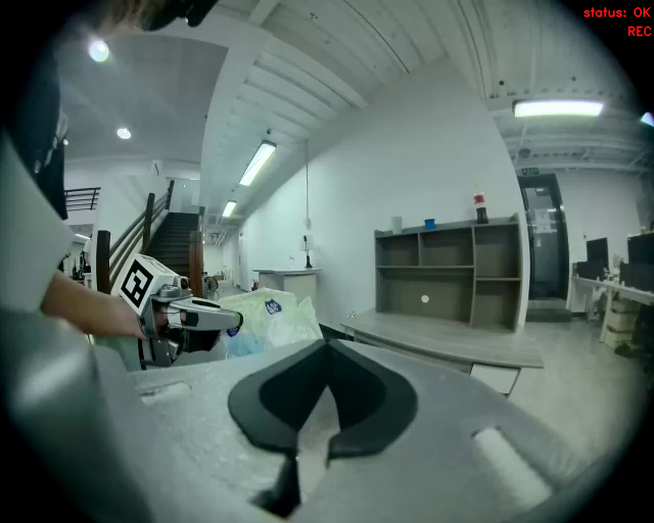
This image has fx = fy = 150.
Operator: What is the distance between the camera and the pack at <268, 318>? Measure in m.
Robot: 0.20 m
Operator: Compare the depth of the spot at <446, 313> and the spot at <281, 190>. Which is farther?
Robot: the spot at <281, 190>
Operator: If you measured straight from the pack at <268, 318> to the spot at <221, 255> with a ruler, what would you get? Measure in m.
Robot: 5.62 m
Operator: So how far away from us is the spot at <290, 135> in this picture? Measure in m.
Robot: 1.86 m
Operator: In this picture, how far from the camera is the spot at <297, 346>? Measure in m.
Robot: 0.10 m
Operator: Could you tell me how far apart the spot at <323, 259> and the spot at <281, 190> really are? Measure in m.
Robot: 1.62 m
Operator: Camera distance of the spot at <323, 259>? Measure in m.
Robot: 1.70 m
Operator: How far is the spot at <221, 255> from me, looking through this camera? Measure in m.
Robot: 4.60 m
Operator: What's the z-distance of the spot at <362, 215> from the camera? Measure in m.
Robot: 1.31 m
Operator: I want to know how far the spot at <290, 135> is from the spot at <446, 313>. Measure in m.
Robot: 2.74 m
